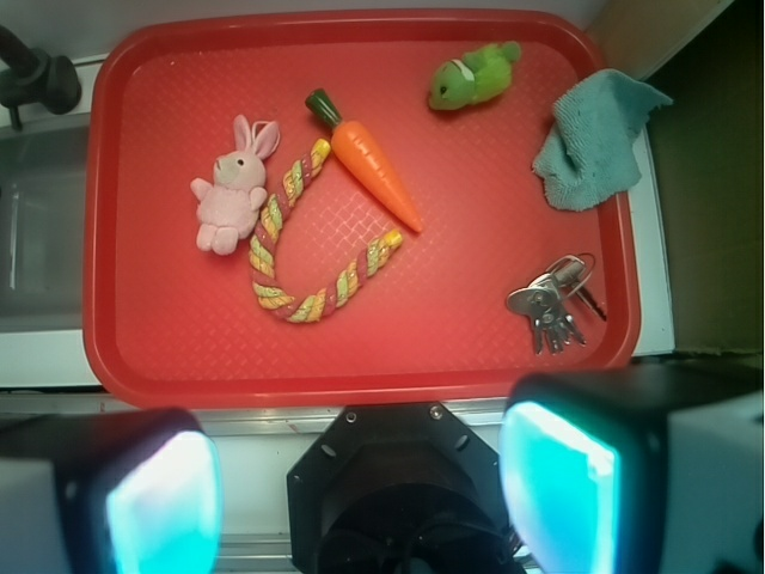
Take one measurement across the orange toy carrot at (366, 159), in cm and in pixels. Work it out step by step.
Real size ≈ 12.4 cm
Opposite edges: (308, 96), (421, 219)
Apparent size = √((421 − 308)² + (219 − 96)²) = 167 px
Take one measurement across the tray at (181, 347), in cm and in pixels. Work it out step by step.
Real size ≈ 41.1 cm
Opposite edges: (86, 219), (627, 196)
Apparent size = √((627 − 86)² + (219 − 196)²) = 541 px
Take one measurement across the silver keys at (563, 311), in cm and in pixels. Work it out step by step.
Real size ≈ 6.1 cm
Opposite edges: (540, 275), (584, 343)
Apparent size = √((584 − 540)² + (343 − 275)²) = 81 px
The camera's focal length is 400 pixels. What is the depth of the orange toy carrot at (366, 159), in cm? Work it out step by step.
Depth = focal length × real size / apparent size = 400 × 12.4 / 167 = 29.7 cm
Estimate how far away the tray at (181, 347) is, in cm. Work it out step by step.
Depth = focal length × real size / apparent size = 400 × 41.1 / 541 = 30.4 cm
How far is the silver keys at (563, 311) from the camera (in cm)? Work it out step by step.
Depth = focal length × real size / apparent size = 400 × 6.1 / 81 = 30.1 cm
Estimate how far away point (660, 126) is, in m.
0.291
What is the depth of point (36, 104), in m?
0.323
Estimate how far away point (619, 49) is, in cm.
27.8
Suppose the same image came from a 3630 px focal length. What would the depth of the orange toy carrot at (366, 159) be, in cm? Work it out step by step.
Depth = focal length × real size / apparent size = 3630 × 12.4 / 167 = 269.5 cm
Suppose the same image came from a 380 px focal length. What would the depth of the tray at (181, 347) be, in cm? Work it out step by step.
Depth = focal length × real size / apparent size = 380 × 41.1 / 541 = 28.9 cm
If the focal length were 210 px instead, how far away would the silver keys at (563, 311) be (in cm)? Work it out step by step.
Depth = focal length × real size / apparent size = 210 × 6.1 / 81 = 15.8 cm
